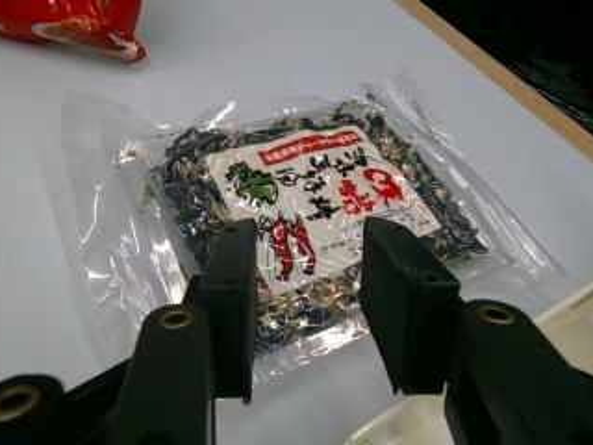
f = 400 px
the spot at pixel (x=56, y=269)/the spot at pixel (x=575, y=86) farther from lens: spot at pixel (x=575, y=86)
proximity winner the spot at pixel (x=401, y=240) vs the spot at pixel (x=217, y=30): spot at pixel (x=401, y=240)
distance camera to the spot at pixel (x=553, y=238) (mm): 291
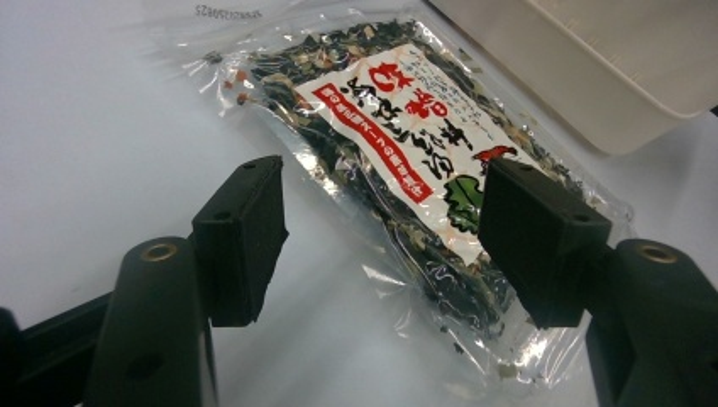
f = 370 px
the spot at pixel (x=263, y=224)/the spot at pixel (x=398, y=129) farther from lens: spot at pixel (x=398, y=129)
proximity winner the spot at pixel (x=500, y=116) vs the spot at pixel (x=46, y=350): spot at pixel (x=46, y=350)
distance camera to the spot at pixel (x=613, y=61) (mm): 333
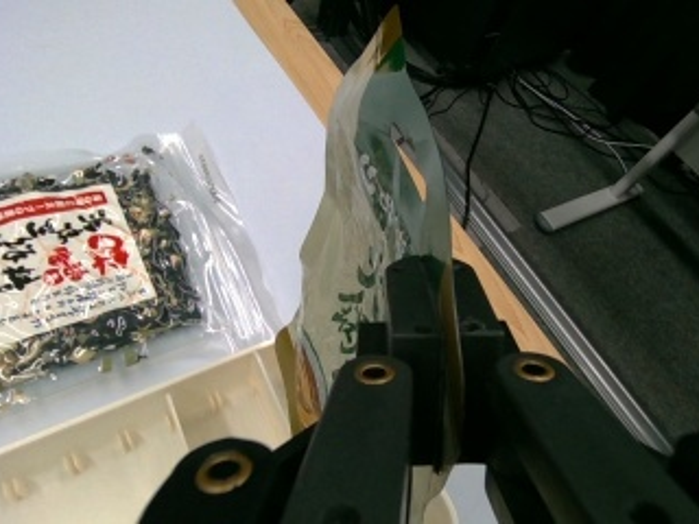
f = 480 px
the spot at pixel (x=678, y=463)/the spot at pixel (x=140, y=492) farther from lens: spot at pixel (x=140, y=492)
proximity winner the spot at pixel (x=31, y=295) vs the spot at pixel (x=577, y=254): spot at pixel (x=31, y=295)
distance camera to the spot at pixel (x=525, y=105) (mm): 1757
